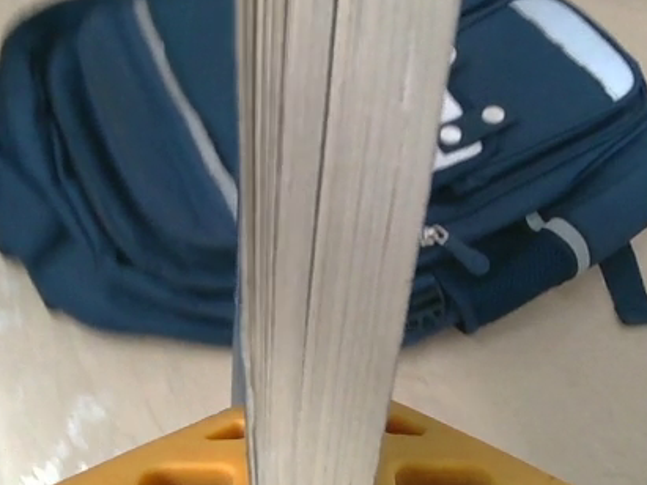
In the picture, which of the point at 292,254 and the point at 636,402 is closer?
the point at 292,254

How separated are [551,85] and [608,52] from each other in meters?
0.054

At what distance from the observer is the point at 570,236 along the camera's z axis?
1.205ft

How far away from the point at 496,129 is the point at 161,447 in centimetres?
36.0

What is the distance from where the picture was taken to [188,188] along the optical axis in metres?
0.349

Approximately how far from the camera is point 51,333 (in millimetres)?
367

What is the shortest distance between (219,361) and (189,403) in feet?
0.096

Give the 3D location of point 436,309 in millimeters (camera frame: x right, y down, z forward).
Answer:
(65, 38, 357)

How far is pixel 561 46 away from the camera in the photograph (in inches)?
16.87

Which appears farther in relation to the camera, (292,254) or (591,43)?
(591,43)

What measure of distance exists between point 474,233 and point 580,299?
9.3 centimetres

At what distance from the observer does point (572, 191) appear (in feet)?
1.280

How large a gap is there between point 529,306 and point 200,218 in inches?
8.43

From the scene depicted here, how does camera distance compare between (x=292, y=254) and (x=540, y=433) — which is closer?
(x=292, y=254)

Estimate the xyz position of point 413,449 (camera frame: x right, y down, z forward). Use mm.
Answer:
(11, 25, 76)

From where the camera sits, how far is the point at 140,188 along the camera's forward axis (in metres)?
0.348

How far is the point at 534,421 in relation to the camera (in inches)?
14.10

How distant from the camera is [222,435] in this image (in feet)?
0.262

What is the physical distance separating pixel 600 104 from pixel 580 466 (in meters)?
0.225

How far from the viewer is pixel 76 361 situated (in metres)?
0.359

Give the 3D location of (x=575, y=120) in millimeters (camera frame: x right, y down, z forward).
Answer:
(164, -80, 397)
